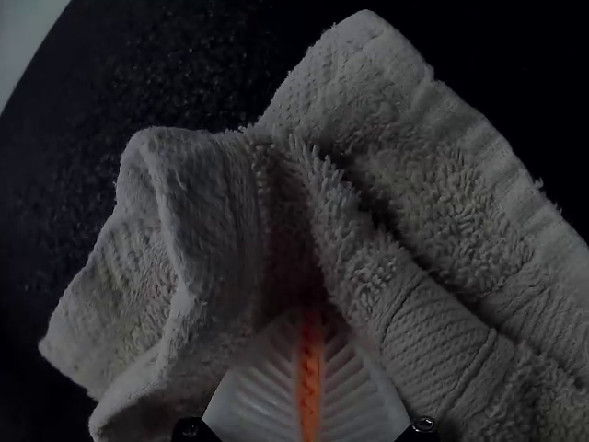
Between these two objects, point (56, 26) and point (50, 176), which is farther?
point (56, 26)

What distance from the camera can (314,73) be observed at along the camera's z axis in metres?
0.122

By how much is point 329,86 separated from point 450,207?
0.136 feet

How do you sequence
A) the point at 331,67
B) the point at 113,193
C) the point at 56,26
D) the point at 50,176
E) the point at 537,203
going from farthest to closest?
the point at 56,26 → the point at 50,176 → the point at 113,193 → the point at 331,67 → the point at 537,203

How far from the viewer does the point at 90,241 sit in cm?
19.4

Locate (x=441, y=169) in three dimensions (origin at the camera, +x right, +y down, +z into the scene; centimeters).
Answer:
(3.1, -1.4, 11.0)

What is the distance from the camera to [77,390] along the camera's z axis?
18.1cm

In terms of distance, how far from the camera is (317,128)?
4.79 inches

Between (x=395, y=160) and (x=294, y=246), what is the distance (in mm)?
32

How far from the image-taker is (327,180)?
0.119m

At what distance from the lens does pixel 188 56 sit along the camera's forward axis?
18.5cm

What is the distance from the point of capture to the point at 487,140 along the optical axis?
10.7cm

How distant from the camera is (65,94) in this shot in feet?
0.804

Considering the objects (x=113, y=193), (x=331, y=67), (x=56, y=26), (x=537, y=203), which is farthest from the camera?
(x=56, y=26)

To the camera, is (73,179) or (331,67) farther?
(73,179)

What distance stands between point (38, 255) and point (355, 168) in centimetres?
17.7

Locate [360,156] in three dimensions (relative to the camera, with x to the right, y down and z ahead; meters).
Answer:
(0.014, -0.018, 0.120)

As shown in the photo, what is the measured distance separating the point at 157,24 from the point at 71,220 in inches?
3.82

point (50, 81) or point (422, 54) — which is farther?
point (50, 81)

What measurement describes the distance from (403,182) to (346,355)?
4.2cm

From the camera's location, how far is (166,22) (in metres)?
0.202

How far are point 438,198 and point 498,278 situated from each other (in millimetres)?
23

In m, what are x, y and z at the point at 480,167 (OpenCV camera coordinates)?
(0.040, -0.014, 0.106)
